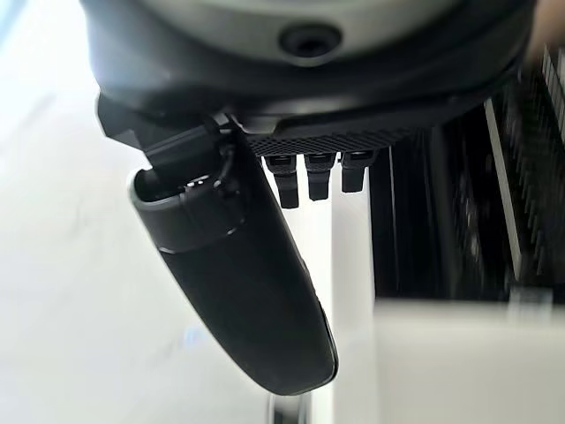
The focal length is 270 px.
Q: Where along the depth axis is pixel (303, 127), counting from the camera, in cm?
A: It's roughly 6.1 cm from the lens.
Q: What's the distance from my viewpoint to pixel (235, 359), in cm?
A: Maybe 8.4 cm.
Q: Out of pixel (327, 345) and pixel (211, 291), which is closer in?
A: Going with pixel (211, 291).
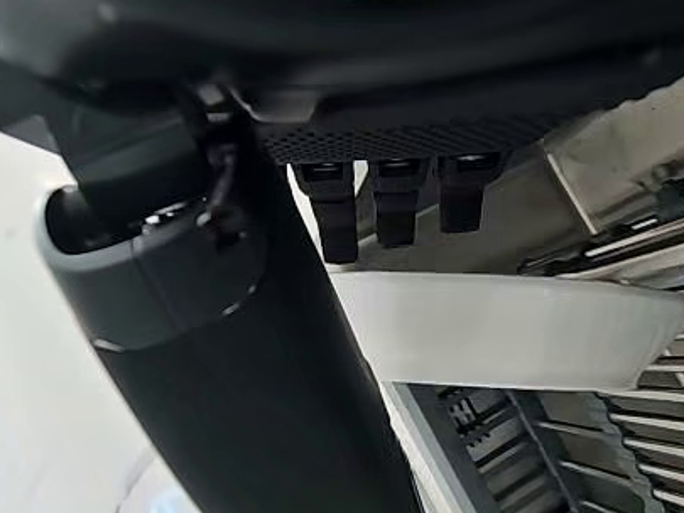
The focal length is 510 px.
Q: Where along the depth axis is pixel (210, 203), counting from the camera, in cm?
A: It's roughly 6.1 cm from the lens.
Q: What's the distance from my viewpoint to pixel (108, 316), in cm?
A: Maybe 6.0 cm.
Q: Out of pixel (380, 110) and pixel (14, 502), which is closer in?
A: Going with pixel (380, 110).
